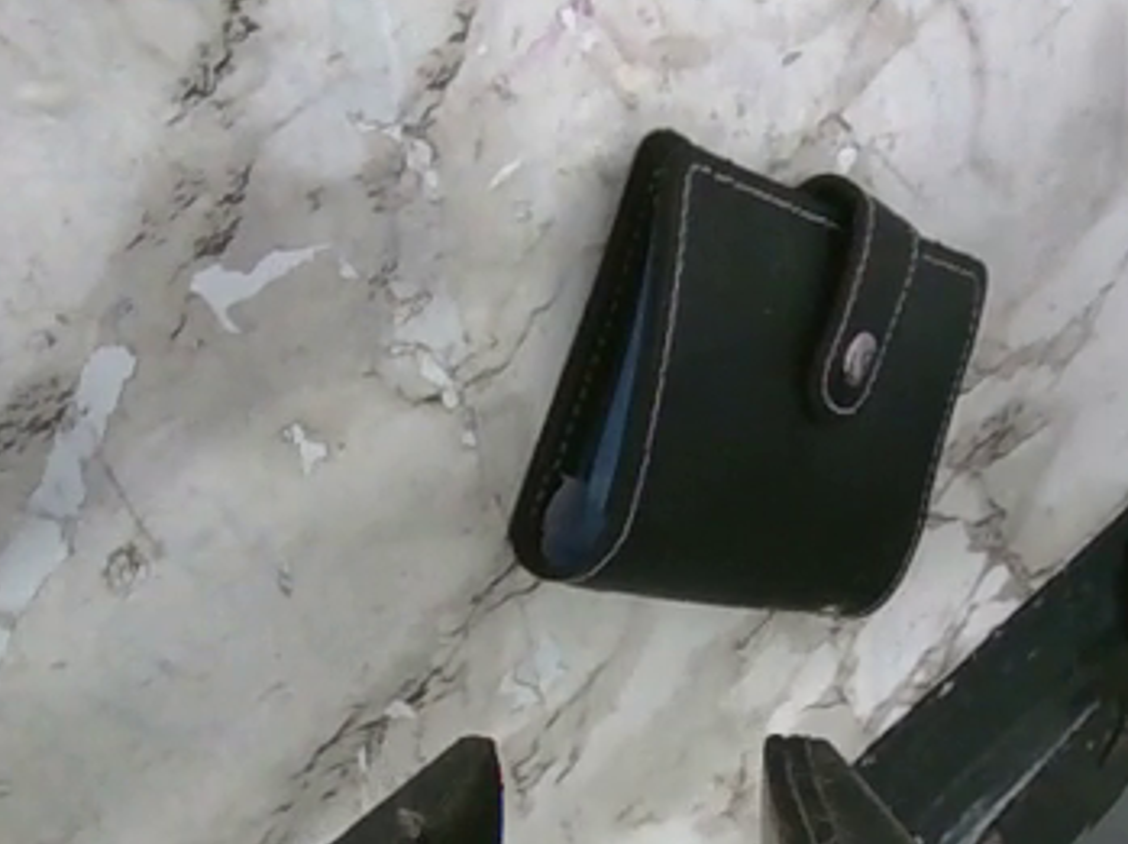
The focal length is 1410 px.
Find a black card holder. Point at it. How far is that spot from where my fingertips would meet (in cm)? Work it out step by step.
Where the fingertips would meet: pixel (629, 764), depth ~ 14.9 cm
Black card holder: pixel (738, 457), depth ~ 24.2 cm
Forward = object depth - fingertip depth = 24.2 - 14.9 = 9.3 cm
Right of the fingertips ~ 1.4 cm
Down from the fingertips ~ -4.1 cm
Distance = sqrt(forward**2 + right**2 + down**2) = sqrt(9.3**2 + 1.4**2 + (-4.1)**2) = 10.3 cm
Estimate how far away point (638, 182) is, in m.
0.221
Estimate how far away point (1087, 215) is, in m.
0.351
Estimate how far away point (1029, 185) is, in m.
0.323
